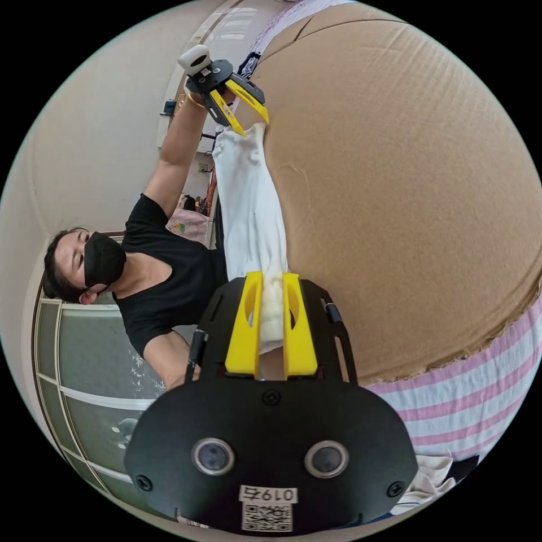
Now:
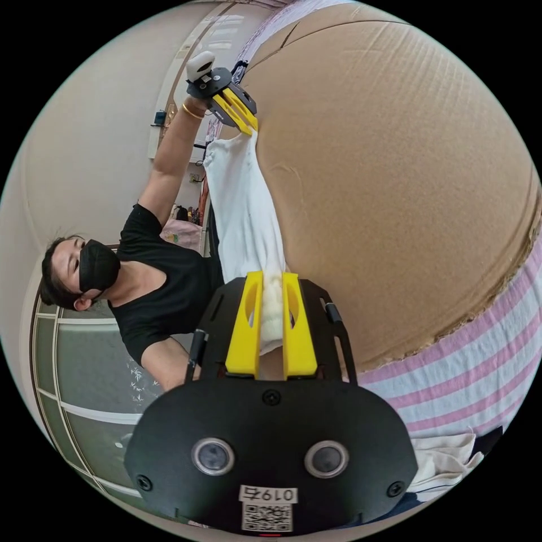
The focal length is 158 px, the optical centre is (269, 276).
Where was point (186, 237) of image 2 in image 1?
[192, 227]
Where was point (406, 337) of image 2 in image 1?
[399, 362]
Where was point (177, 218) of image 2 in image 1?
[184, 207]
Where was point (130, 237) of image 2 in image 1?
[135, 228]
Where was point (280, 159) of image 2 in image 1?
[288, 158]
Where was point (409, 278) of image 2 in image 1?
[410, 306]
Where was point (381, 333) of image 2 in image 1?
[376, 354]
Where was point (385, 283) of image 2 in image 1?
[386, 306]
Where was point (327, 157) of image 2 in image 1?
[338, 162]
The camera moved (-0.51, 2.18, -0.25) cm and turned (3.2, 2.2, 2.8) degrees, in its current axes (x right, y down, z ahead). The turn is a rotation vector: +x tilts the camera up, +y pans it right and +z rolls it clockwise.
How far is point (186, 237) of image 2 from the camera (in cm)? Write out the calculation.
Match in image 1: (192, 227)
Lens distortion: too large to triangulate
Depth by eye ≈ 161.4 cm
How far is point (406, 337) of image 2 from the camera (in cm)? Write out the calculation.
Match in image 1: (399, 362)
Lens distortion: too large to triangulate
Depth by eye ≈ 10.2 cm
